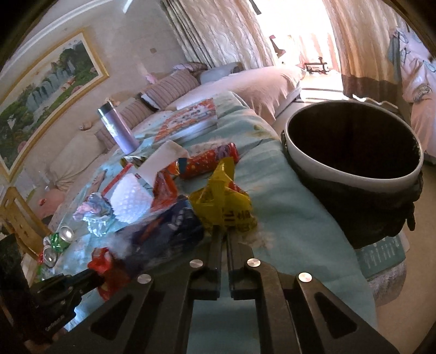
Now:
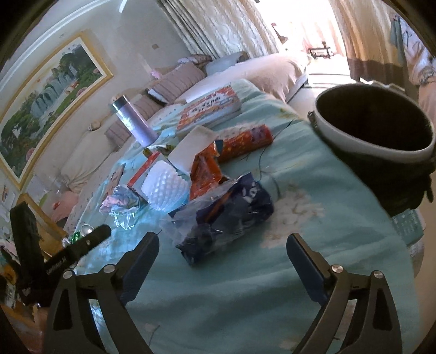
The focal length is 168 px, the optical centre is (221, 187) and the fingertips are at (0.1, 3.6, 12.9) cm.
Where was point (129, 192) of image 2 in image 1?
[102, 201]
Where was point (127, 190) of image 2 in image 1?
[100, 199]
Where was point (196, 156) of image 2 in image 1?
[158, 174]
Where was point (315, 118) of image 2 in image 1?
[285, 138]
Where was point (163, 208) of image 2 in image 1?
[128, 221]
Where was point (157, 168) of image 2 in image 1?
[124, 182]
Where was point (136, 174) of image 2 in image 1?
[109, 184]
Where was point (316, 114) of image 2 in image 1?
[286, 133]
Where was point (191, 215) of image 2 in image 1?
[129, 235]
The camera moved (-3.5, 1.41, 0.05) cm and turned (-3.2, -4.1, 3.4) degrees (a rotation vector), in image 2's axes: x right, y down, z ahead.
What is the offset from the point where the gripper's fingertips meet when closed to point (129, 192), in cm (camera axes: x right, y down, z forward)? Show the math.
In image 1: (102, 201)
Lens distortion: too large to triangulate
Estimated depth ≈ 26.0 cm
Right of the camera ≈ -15.9 cm
Down from the camera ≈ 0.9 cm
Offset = (right, down, depth) - fingertips = (-15.9, 0.9, 26.0) - (0.1, 3.6, 12.9) = (-16.0, -2.7, 13.1) cm
Between the fingers? no
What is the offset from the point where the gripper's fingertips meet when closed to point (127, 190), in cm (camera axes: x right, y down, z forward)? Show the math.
In image 1: (100, 199)
Lens distortion: too large to triangulate
Estimated depth ≈ 26.0 cm
Right of the camera ≈ -16.3 cm
Down from the camera ≈ 0.6 cm
Offset = (right, down, depth) - fingertips = (-16.3, 0.6, 26.0) - (0.1, 3.6, 12.9) = (-16.4, -3.0, 13.1) cm
Between the fingers? no
